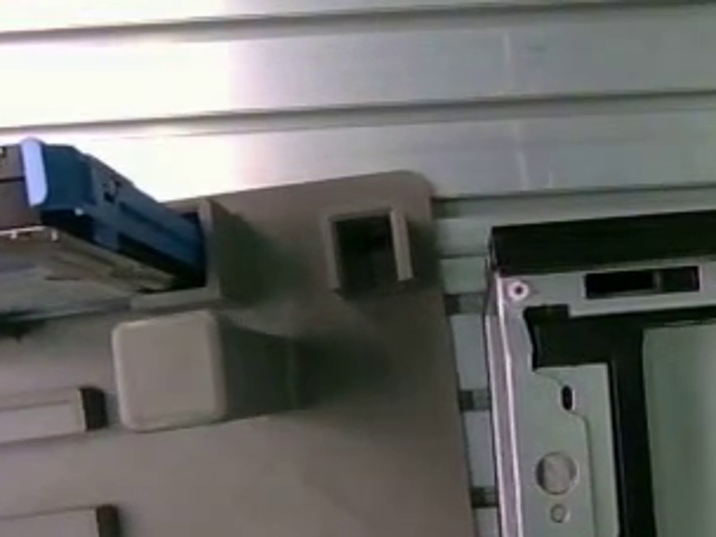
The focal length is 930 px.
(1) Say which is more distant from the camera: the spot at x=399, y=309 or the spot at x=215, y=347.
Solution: The spot at x=399, y=309
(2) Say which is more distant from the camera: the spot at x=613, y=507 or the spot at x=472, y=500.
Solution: The spot at x=472, y=500
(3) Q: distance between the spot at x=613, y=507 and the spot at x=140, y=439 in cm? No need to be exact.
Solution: 23 cm
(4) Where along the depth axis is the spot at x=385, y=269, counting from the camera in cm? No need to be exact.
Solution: 37 cm
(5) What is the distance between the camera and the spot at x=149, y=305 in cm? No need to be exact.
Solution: 36 cm
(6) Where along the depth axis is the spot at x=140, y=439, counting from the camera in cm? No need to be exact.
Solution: 38 cm
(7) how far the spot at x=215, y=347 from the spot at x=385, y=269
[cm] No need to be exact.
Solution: 13 cm
